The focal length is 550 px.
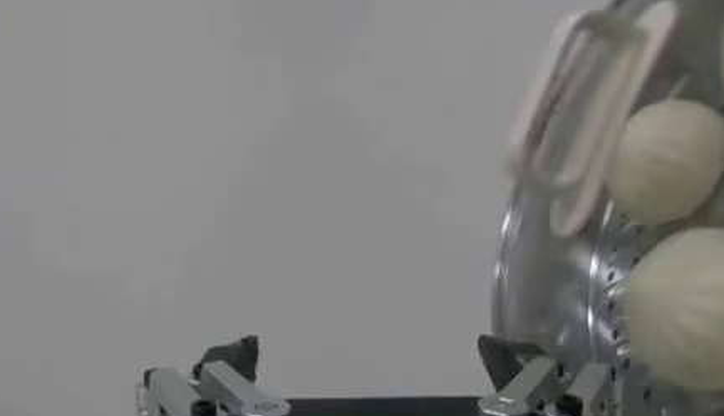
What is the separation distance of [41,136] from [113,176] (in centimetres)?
9.0

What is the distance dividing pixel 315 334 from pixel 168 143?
0.860 feet

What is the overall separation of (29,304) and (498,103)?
55.7 cm

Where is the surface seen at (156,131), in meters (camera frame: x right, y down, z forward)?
(-0.222, -0.082, 0.587)

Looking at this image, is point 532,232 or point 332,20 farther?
point 332,20

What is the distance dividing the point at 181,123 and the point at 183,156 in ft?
0.118

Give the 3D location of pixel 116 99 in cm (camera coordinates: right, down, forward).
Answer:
(-26.6, -11.7, 58.7)

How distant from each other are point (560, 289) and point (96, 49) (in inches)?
20.42

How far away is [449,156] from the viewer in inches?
23.88

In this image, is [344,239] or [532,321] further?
[344,239]

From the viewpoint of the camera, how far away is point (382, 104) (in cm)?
59.6

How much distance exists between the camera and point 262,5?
583mm

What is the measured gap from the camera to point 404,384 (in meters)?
0.619

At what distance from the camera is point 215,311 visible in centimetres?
59.5

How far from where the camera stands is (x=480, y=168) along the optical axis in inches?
24.03

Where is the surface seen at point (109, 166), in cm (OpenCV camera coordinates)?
(-27.4, -4.4, 58.7)

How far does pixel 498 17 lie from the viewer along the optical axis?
60.0cm

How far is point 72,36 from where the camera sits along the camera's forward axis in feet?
1.910

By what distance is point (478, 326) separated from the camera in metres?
0.625

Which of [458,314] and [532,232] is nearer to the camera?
[532,232]

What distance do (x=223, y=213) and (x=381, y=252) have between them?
0.577ft
